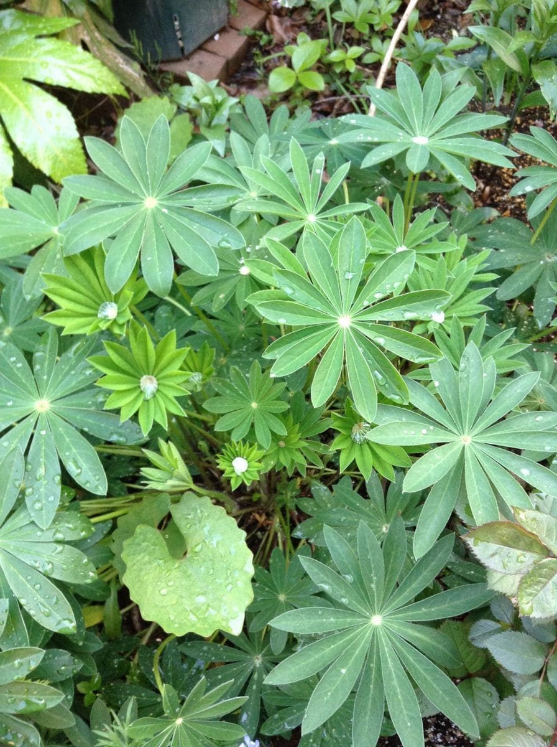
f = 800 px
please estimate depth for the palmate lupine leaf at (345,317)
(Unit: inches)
Its depth is about 18.5 in.
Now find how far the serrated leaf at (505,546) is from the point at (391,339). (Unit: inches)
About 5.1 in, straight-line.
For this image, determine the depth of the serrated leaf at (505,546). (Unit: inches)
17.0 in or so.
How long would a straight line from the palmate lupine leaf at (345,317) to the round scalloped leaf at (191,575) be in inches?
Estimated: 7.5 in.
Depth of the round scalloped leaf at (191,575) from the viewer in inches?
It's 20.1 in away.
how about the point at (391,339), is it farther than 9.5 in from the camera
yes
